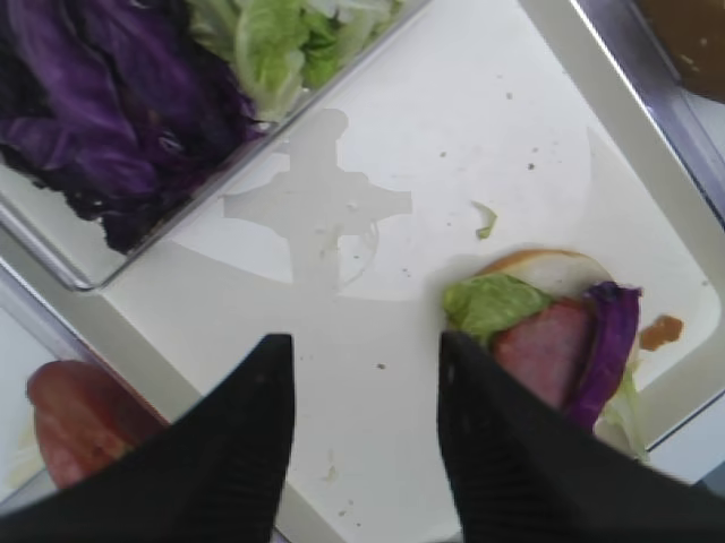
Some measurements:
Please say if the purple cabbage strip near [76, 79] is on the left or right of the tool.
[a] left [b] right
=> a
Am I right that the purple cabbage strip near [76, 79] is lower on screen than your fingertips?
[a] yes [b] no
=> b
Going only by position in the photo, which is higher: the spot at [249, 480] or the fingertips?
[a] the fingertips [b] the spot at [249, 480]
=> a
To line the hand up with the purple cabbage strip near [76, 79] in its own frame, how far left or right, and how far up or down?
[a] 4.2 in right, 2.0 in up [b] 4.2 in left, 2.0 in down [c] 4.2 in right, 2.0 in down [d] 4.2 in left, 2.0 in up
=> d
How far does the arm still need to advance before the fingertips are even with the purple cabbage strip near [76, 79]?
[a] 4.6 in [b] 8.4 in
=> a
